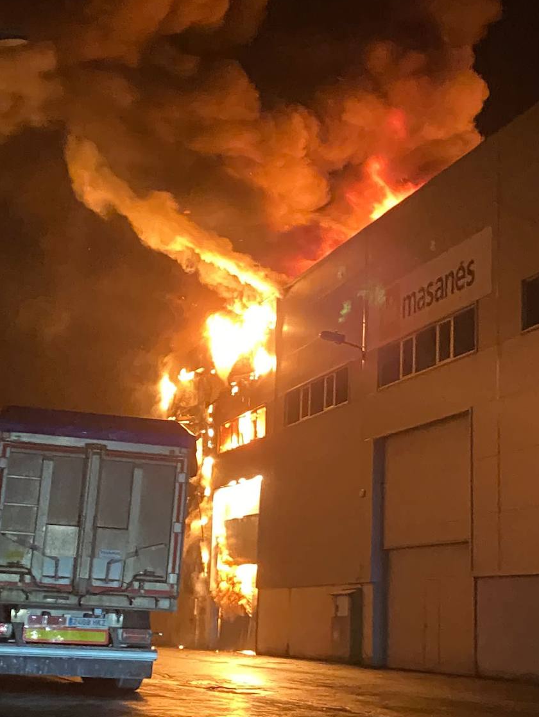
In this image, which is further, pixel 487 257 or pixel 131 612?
pixel 487 257

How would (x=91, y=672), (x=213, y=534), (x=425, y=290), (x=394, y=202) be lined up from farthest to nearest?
(x=213, y=534) > (x=394, y=202) > (x=425, y=290) > (x=91, y=672)

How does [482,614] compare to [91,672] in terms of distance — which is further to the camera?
[482,614]

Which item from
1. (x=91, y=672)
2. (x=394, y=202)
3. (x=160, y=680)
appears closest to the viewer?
(x=91, y=672)

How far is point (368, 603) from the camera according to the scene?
24749mm

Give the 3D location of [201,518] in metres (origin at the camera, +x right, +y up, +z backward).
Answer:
(-2.49, -5.89, -37.67)

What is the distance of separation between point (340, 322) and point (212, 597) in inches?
507

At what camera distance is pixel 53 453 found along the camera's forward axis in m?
12.5

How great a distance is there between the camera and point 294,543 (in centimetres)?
3005

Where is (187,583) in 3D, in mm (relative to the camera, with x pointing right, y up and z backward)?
(-3000, -8194, -37368)

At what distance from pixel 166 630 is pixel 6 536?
28.3 meters

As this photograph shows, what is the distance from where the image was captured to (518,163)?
20570 millimetres

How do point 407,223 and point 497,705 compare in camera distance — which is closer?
point 497,705

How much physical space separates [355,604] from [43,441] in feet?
48.4

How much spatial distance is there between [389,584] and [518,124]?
11.2 m

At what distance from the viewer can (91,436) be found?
12.6m

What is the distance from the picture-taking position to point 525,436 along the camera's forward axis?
19.2 metres

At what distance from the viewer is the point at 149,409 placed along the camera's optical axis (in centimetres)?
4137

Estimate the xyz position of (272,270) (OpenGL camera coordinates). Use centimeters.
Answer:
(10, 292, -3356)

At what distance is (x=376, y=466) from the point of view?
25.4 meters

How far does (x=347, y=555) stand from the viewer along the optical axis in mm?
26166

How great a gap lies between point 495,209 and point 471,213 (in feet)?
3.18

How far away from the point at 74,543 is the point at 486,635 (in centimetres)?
1048
